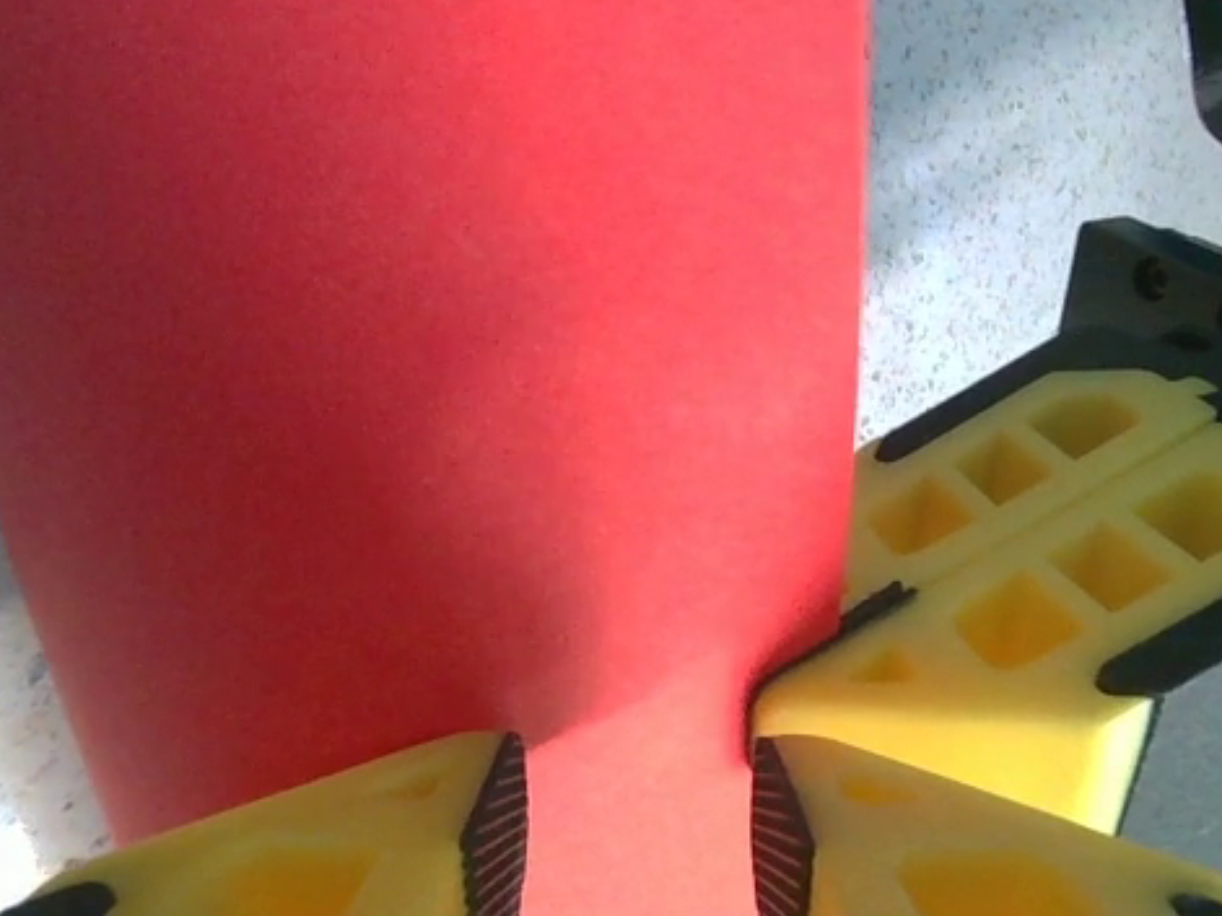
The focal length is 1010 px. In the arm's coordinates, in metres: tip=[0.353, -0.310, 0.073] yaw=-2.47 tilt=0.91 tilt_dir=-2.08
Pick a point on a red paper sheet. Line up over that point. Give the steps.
Red paper sheet: at (369, 159)
Going straight down, the gripper lands at: (569, 751)
Error right in the image ~ -0.020 m
Error up in the image ~ 0.055 m
Image right, in the arm's axes = (cos(yaw), sin(yaw)) = (cos(-2.47), sin(-2.47)) = (-0.783, -0.622)
Image up, in the arm's axes = (-sin(yaw), cos(yaw)) = (0.622, -0.783)
Move = error right * image right + error up * image up = -0.020 * (-0.783, -0.622) + 0.055 * (0.622, -0.783) = (0.050, -0.031) m
Goal = tip + move = (0.353, -0.310) + (0.050, -0.031) = (0.403, -0.341) m
Length of the move = sqrt(0.050**2 + (-0.031)**2) = 0.059 m
Lined up already (within 0.02 m)? 0.059 >= 0.02, so no
